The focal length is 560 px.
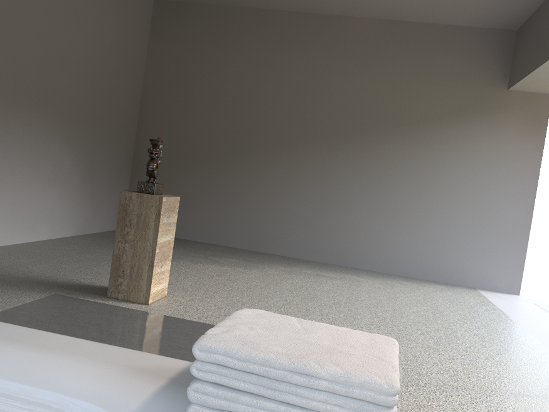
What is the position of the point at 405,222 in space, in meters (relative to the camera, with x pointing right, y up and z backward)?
(1.56, -0.19, -6.69)

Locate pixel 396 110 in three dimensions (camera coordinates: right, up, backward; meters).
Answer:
(1.46, 1.13, -6.68)

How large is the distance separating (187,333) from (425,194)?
434cm

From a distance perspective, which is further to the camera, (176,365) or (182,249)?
(182,249)

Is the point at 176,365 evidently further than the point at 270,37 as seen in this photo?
No

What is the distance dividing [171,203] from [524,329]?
9.92 feet

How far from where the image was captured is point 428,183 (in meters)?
6.64

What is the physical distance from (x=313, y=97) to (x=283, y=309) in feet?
11.7

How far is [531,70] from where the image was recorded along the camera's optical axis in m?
5.58

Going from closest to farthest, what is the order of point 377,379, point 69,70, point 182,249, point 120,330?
point 377,379
point 120,330
point 69,70
point 182,249

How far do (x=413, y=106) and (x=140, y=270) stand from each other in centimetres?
431

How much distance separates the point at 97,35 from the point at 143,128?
5.11 feet

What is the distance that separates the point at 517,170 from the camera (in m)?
6.48

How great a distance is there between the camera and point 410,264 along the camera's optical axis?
6.69m

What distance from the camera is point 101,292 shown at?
367 centimetres

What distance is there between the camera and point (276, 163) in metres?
6.92

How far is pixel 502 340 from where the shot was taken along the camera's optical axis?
4059mm

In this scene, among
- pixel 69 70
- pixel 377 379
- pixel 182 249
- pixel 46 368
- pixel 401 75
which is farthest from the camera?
pixel 401 75

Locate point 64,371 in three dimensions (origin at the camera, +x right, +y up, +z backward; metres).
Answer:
(-0.38, -0.30, -1.01)

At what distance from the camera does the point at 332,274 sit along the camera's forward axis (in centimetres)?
597

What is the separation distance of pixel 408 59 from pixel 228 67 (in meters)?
2.20

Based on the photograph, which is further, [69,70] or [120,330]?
[69,70]

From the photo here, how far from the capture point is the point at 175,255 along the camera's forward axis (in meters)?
5.71
